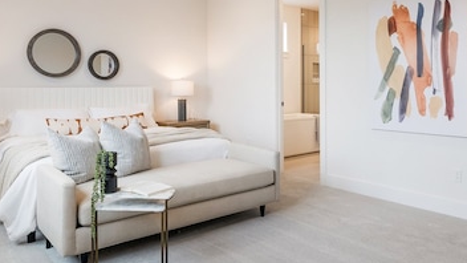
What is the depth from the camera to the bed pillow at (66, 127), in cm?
417.2
